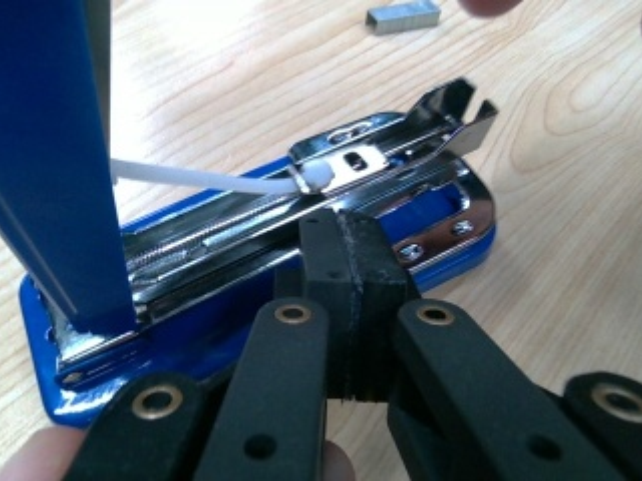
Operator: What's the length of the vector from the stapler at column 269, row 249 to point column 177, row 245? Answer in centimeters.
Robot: 2.2 cm
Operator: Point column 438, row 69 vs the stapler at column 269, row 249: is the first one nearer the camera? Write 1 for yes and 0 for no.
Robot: 0
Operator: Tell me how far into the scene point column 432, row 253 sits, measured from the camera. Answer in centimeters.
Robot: 11.7 cm
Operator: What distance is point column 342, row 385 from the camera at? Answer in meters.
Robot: 0.083 m
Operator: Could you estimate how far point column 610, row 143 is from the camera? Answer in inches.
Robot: 7.2 in
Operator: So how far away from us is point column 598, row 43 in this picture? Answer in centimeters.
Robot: 22.9 cm
